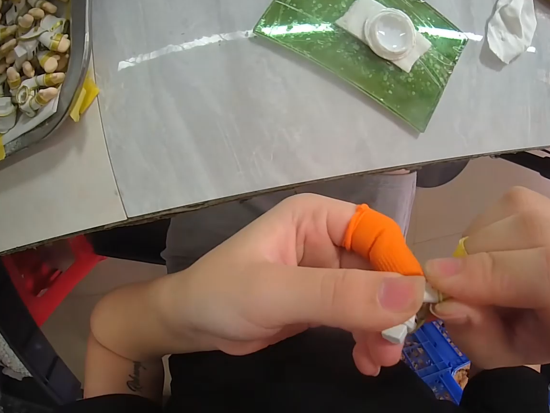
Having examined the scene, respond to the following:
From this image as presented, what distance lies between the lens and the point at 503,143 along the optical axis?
0.157 m

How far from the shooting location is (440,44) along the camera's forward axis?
0.414ft

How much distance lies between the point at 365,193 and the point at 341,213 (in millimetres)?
209

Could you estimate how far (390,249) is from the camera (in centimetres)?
10.4

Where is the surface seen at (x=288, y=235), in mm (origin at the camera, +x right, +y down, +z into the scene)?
(6, 12, 121)

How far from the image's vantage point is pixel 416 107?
0.140m

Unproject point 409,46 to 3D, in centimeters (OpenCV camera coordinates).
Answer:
(6.5, -8.3, 12.3)

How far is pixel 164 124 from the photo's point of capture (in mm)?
137

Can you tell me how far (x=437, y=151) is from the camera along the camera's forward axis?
0.508 ft

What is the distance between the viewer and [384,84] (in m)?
0.135

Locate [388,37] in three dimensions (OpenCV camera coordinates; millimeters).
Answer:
(54, -86, 123)

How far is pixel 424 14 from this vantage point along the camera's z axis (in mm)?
120

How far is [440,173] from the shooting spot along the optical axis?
3.177 ft

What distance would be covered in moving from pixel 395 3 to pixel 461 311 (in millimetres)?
146
